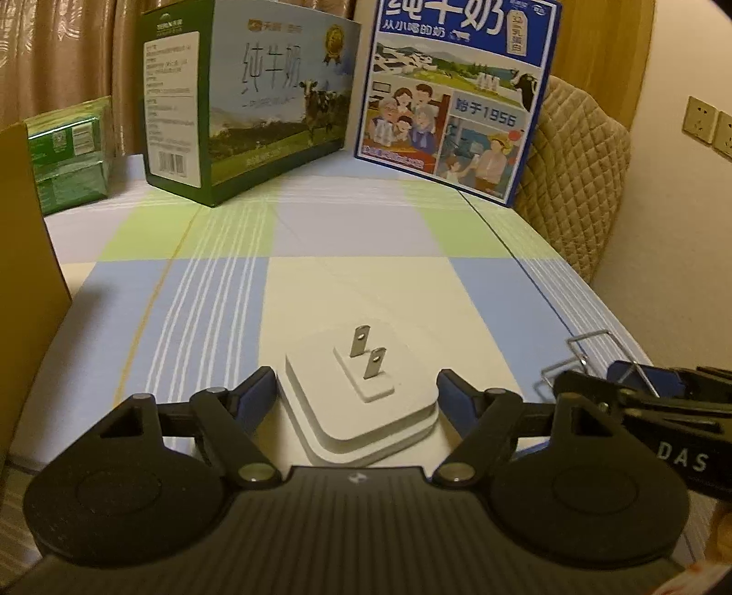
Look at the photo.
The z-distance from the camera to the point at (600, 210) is 564 mm.
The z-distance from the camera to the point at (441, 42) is 322 mm.
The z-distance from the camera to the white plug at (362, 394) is 128 mm.
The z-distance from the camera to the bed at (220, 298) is 207 mm.
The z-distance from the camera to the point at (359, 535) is 45 mm.
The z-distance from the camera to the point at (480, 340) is 209 mm.
